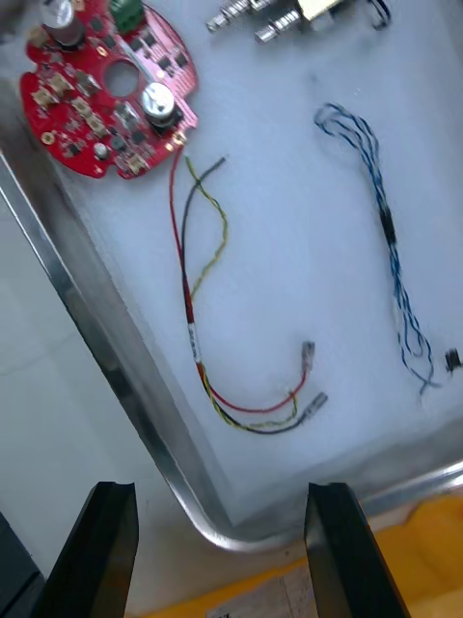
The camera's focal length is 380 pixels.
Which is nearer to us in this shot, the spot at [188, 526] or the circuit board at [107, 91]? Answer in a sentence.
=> The closer one is the circuit board at [107, 91].
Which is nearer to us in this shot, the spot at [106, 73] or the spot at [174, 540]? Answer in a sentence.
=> The closer one is the spot at [106, 73].
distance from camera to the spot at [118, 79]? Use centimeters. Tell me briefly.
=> Around 19.9 cm.
